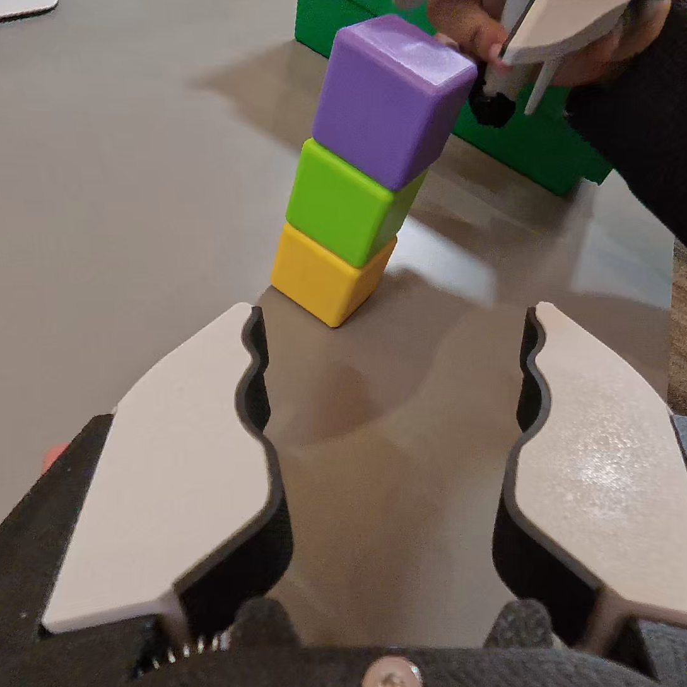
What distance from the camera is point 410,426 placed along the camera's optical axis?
23.4 cm

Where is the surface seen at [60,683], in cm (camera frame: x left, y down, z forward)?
(2.9, 3.6, 5.8)

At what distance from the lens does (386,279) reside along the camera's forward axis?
0.950ft

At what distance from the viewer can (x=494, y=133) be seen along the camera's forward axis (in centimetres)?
40.1

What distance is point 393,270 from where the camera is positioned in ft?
0.970

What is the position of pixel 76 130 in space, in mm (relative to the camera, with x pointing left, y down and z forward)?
(139, -115, 293)

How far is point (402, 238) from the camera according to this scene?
316mm

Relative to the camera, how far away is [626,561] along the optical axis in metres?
0.061

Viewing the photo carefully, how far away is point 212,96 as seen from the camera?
35.0cm

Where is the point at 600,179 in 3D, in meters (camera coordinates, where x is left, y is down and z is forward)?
(-0.207, -0.130, 0.379)

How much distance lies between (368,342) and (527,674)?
8.32 inches

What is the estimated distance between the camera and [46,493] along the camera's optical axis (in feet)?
0.264

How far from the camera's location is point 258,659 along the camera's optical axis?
5.3cm
